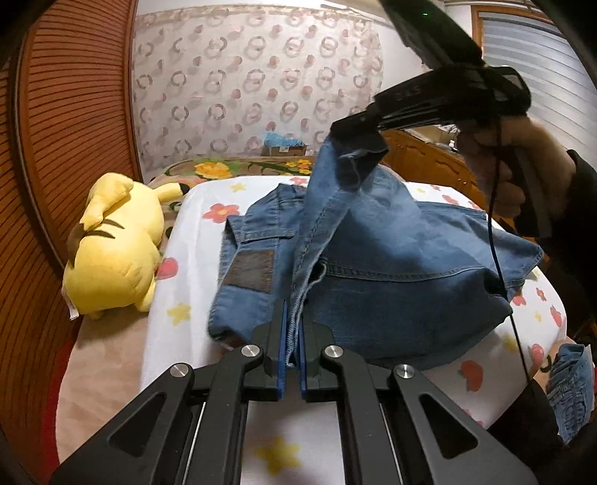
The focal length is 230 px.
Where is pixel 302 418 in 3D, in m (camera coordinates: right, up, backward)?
(0.007, -0.113, -0.127)

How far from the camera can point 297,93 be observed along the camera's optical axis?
5.329 feet

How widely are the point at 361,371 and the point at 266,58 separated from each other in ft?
6.816

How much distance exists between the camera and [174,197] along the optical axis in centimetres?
62.1

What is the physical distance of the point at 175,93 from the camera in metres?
1.363

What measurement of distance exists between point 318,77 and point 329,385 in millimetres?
2145

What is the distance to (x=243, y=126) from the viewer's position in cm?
170.3

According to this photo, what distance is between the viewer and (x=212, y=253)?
246mm

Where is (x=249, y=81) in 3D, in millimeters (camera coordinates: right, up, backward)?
(-345, 1370, -1477)

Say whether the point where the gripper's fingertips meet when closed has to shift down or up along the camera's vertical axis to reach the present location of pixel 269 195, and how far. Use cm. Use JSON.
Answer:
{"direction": "up", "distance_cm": 10.6}

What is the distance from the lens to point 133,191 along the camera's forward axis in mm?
465

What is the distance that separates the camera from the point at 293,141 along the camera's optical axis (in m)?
1.817

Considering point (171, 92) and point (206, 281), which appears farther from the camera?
point (171, 92)

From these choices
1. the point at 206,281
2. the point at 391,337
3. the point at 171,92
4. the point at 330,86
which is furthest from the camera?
the point at 330,86

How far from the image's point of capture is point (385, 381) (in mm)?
68

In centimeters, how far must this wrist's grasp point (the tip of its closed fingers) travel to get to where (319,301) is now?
3.8

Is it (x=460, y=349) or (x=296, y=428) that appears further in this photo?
(x=460, y=349)

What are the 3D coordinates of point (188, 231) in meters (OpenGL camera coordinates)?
(-0.132, 0.025, -0.272)

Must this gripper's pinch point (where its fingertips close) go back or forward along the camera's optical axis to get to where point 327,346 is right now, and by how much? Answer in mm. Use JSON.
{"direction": "back", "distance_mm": 49}

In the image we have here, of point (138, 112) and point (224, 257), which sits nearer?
point (224, 257)

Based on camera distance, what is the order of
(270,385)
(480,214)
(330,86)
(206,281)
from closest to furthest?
(270,385) → (206,281) → (480,214) → (330,86)

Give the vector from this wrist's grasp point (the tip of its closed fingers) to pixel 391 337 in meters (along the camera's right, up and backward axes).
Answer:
(0.073, -0.028, -0.019)

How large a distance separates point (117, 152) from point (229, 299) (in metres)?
0.974

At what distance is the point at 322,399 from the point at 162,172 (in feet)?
4.109

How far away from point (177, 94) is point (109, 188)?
5.159ft

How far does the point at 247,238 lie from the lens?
232 mm

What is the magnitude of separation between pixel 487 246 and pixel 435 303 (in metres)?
0.257
